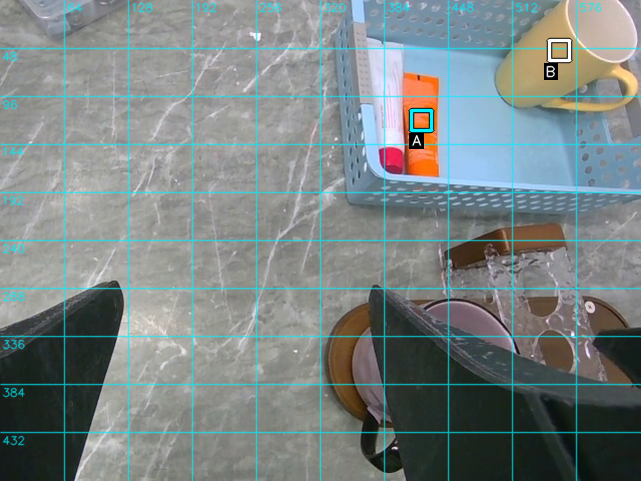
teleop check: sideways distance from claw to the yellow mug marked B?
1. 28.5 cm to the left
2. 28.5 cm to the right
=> 2
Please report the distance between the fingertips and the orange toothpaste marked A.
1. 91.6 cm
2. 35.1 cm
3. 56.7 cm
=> 2
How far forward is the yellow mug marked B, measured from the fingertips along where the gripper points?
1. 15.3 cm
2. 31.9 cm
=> 2
